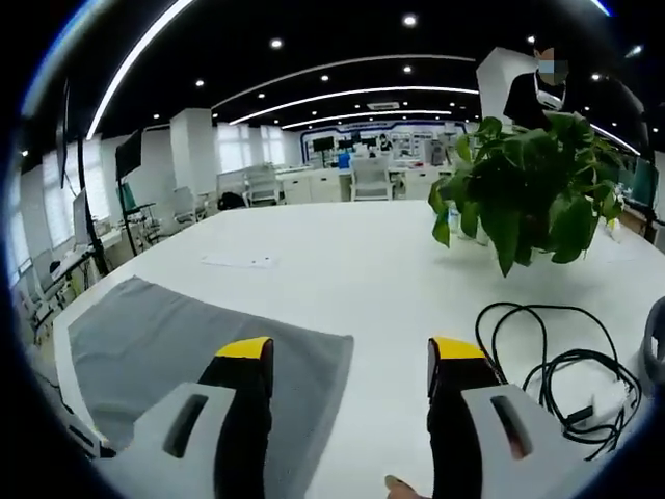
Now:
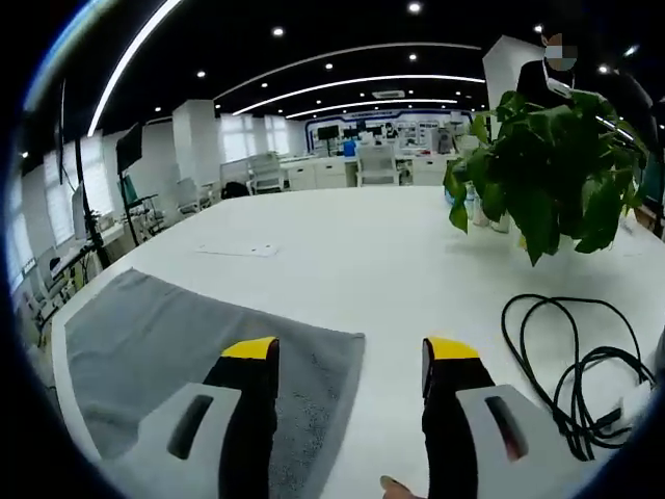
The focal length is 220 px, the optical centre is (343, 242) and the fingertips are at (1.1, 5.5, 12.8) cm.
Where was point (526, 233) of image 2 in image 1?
[499, 248]
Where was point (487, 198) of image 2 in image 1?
[466, 215]
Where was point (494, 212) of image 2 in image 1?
[470, 229]
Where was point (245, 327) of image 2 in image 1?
[248, 332]
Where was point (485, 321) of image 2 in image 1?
[461, 327]
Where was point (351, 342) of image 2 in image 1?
[340, 344]
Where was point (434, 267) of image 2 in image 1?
[419, 278]
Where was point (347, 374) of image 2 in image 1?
[336, 372]
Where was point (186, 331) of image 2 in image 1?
[194, 335]
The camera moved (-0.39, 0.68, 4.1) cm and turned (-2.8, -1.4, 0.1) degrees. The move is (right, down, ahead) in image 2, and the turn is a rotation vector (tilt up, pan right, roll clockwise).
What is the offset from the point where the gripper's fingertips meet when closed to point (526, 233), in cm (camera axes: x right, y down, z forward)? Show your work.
In image 1: (499, 248)
Lens distortion: too large to triangulate
Depth by eye ≈ 19.9 cm
Right of the camera ≈ 22.3 cm
Down from the camera ≈ -1.1 cm
Offset = (right, down, depth) − fingertips = (22.3, -1.1, 19.9) − (1.1, 5.5, 12.8) = (21.2, -6.6, 7.1) cm
Between the fingers? no
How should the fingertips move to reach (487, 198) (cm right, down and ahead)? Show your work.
In image 1: (466, 215)
Lens distortion: too large to triangulate
Depth by eye ≈ 25.5 cm
Right of the camera ≈ 20.2 cm
Down from the camera ≈ -6.2 cm
Offset = (right, down, depth) − fingertips = (20.2, -6.2, 25.5) − (1.1, 5.5, 12.8) = (19.1, -11.7, 12.7) cm
Between the fingers? no
